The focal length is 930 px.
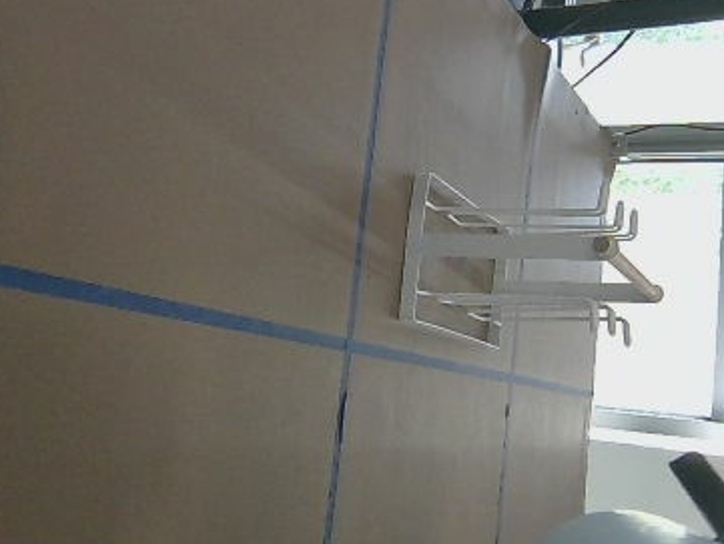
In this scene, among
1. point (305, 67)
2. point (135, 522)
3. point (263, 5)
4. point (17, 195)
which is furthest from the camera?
point (305, 67)

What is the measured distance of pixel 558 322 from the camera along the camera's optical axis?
1.246 meters

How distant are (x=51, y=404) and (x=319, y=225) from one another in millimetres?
271

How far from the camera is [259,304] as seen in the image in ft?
2.005

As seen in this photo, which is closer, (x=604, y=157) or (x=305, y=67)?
(x=305, y=67)

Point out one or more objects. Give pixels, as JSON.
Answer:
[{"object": "rack", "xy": [514, 265]}]

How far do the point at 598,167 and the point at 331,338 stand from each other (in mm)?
821

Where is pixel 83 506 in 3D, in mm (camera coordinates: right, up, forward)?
(-142, -119, 475)

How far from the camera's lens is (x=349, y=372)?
2.374 ft

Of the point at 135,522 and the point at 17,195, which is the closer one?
the point at 17,195

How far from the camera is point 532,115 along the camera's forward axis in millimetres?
1100

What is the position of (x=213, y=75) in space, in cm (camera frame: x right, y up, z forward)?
(-8.8, 11.7, 55.9)

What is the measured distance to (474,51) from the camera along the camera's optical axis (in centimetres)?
92.9

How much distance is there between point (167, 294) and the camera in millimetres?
529

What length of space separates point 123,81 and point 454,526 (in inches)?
23.80

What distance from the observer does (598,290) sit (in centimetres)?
82.7

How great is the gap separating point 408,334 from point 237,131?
29.7cm

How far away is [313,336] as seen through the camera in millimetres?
672
